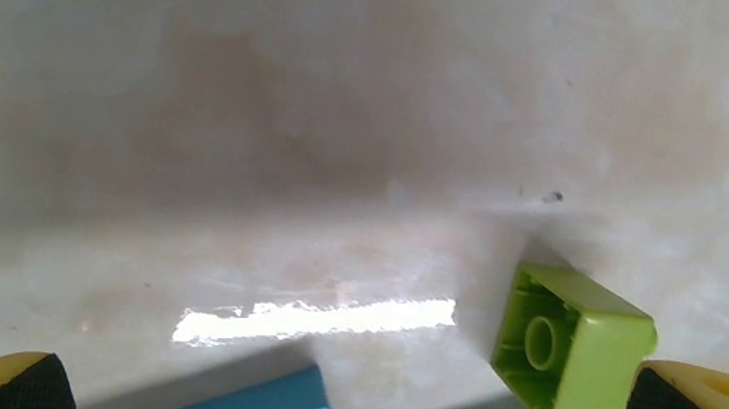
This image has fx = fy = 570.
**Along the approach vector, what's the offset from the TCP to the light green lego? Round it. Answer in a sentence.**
In the gripper's forward direction, the gap from the tips to the light green lego measures 3 cm.

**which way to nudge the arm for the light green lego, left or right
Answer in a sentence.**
Horizontally, the light green lego is offset from the gripper to the right.

